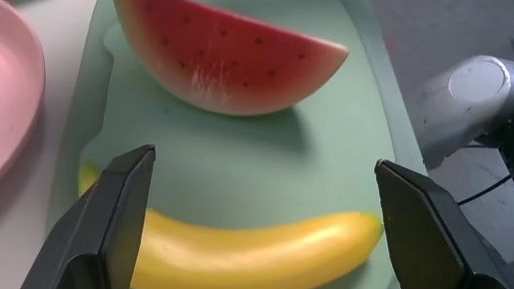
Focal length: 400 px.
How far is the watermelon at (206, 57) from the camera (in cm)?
23.4
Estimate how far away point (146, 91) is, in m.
0.267
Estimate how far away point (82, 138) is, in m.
0.246
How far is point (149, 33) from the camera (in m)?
0.226
